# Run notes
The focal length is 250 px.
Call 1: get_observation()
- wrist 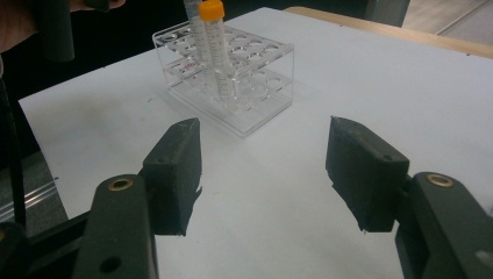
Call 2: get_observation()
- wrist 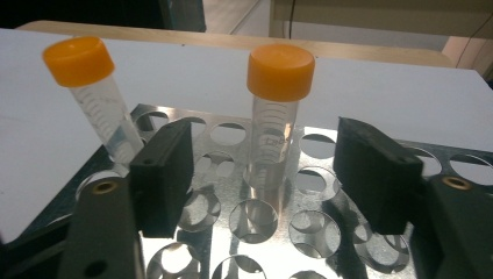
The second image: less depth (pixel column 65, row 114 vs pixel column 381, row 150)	pixel column 381, row 150
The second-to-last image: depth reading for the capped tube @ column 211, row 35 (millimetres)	223
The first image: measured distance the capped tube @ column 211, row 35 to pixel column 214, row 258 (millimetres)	182
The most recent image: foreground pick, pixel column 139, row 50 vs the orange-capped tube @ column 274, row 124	orange-capped tube @ column 274, row 124
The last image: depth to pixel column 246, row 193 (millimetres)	91
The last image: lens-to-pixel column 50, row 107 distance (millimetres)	282
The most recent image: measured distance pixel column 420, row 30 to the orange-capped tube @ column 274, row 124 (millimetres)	1559
